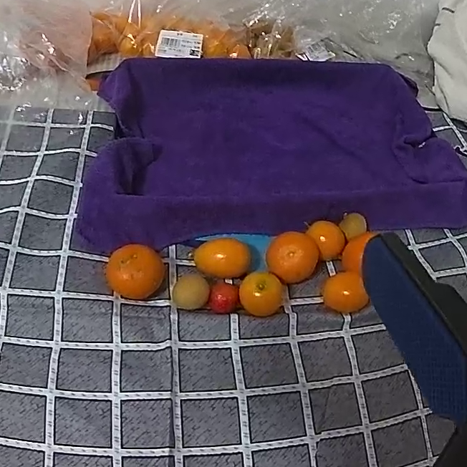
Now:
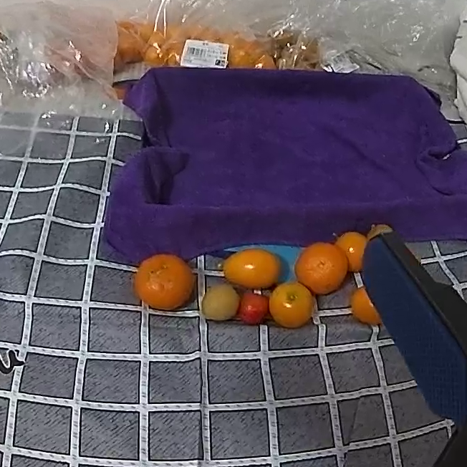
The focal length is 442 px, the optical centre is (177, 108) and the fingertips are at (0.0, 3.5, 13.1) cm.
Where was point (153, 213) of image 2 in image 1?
[125, 203]
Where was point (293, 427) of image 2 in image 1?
[264, 416]
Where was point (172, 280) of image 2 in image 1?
[142, 269]
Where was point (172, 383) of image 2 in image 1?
[144, 372]
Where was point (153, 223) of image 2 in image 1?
[125, 213]
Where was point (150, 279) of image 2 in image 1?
[121, 269]
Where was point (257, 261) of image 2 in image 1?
[227, 250]
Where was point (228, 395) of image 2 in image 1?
[198, 383]
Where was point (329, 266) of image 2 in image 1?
[299, 255]
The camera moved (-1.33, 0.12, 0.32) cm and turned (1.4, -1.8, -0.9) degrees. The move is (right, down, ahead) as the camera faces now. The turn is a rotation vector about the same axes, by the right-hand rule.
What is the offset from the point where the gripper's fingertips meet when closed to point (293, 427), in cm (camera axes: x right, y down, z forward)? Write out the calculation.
Match in image 1: (264, 416)
Lens distortion: too large to triangulate
Depth by eye ≈ 21.8 cm
Right of the camera ≈ 7.3 cm
Down from the camera ≈ 20.2 cm
From the fingertips = (right, down, depth) - fingertips = (7.3, 20.2, 21.8) - (0.0, 3.5, 13.1) = (7.3, 16.7, 8.7) cm
Between the fingers? no
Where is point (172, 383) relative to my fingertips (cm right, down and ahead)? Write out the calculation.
Match in image 1: (144, 372)
Lens distortion: too large to triangulate
Depth by eye ≈ 24.5 cm
Right of the camera ≈ -0.3 cm
Down from the camera ≈ 17.7 cm
From the fingertips = (right, down, depth) - fingertips = (-0.3, 17.7, 24.5) - (0.0, 3.5, 13.1) = (-0.3, 14.2, 11.4) cm
Between the fingers? no
